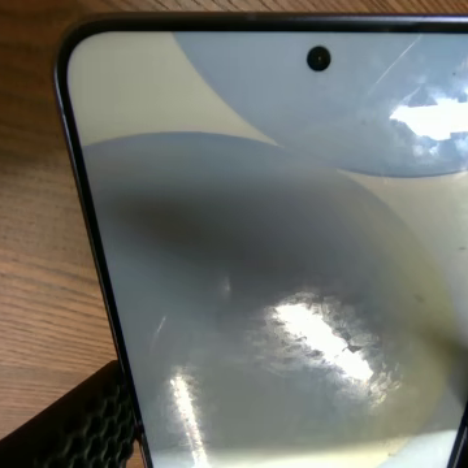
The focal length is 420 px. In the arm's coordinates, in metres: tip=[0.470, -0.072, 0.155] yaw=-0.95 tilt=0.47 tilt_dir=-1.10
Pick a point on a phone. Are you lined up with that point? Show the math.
Phone: pixel (315, 151)
Spot straight below the gripper: (281, 384)
Error right in the image: about 0.004 m
Error up in the image: about 0.055 m
Image right, in the arm's axes = (cos(yaw), sin(yaw)) = (cos(-0.95), sin(-0.95)) = (0.582, -0.813)
Image up, in the arm's axes = (-sin(yaw), cos(yaw)) = (0.813, 0.582)
Move = error right * image right + error up * image up = 0.004 * (0.582, -0.813) + 0.055 * (0.813, 0.582) = (0.047, 0.029) m
New position = tip + move = (0.470, -0.072) + (0.047, 0.029) = (0.517, -0.043) m
Distance to move = sqrt(0.047^2 + 0.029^2) = 0.055 m
Lined up (within 0.02 m)? 0.055 >= 0.02, so no
